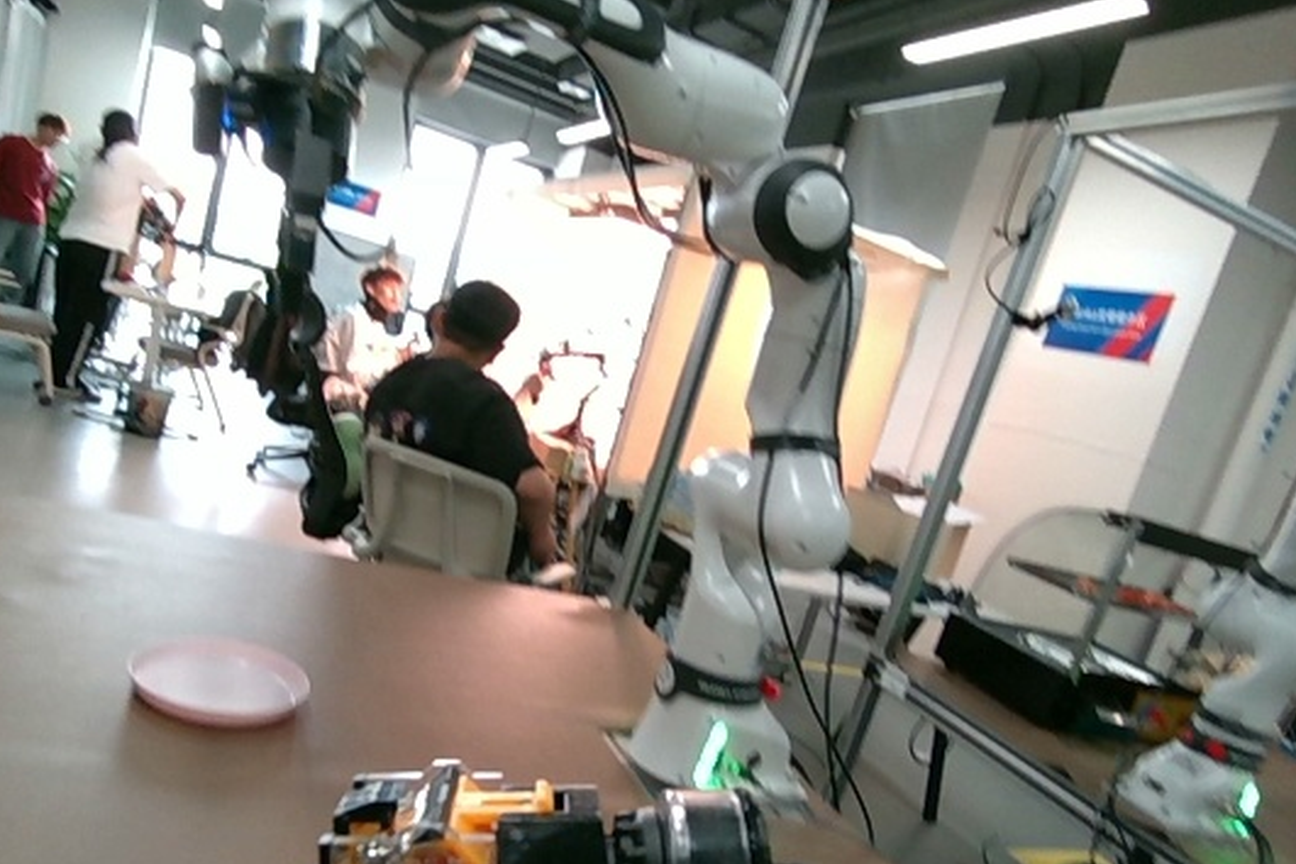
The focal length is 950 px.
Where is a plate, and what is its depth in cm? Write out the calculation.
Pixel: (203, 682)
Opposite edges: (133, 683), (308, 683)
Apparent size = 308 - 133 = 175 px
True size ≈ 18.7 cm
Distance = focal length · true size / apparent size = 950 · 18.7 / 175 = 101.5 cm
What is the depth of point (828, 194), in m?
0.922
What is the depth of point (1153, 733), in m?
1.982
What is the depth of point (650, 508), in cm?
180.7
